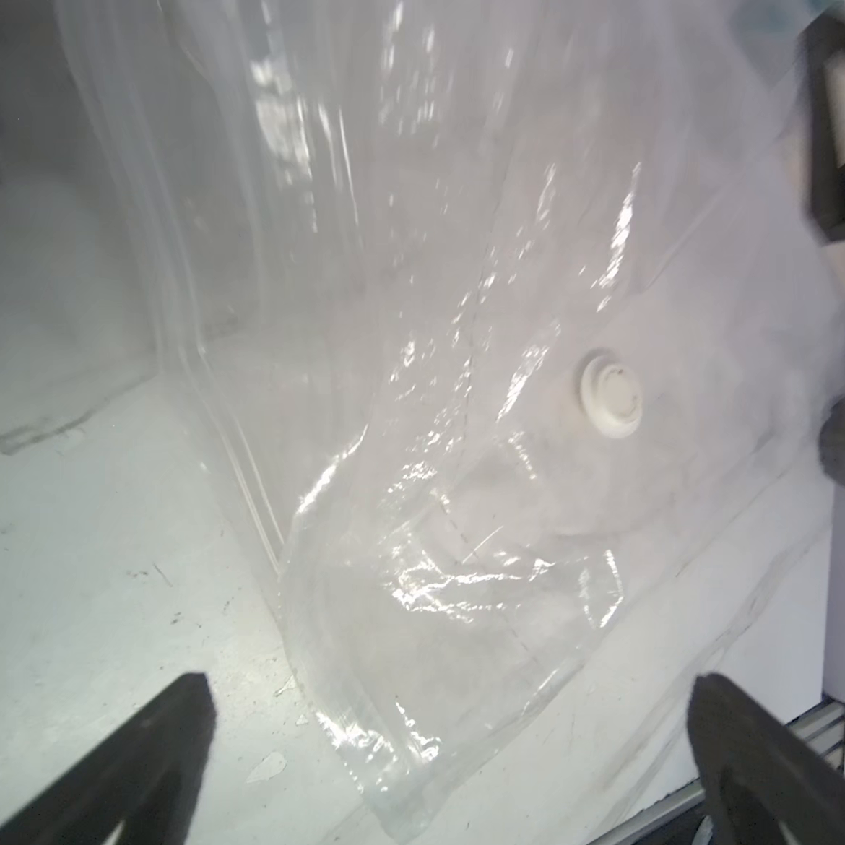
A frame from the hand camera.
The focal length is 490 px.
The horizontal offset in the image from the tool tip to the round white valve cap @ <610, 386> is 4.3in to the right.
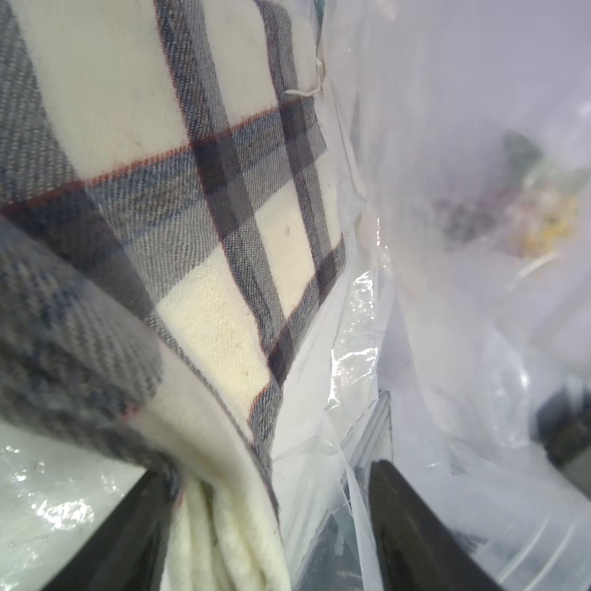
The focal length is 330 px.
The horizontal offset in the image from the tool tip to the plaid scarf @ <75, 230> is 2.8in to the left.
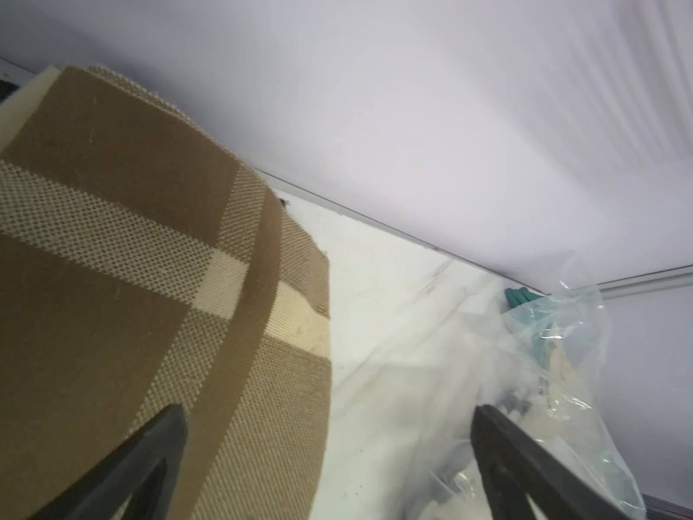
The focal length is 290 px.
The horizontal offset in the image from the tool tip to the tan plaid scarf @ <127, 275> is 4.0in to the left.
